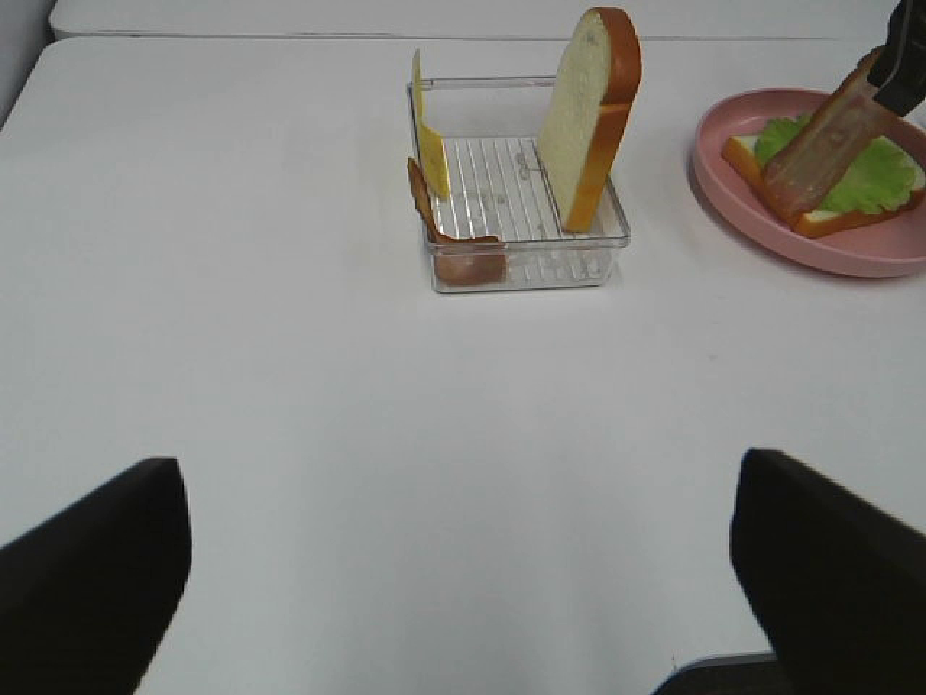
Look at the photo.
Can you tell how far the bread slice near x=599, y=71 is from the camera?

Close to 0.457 m.

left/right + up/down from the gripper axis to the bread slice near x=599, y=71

Move 0.094 m to the right and 0.056 m up to align with the bread slice near x=599, y=71.

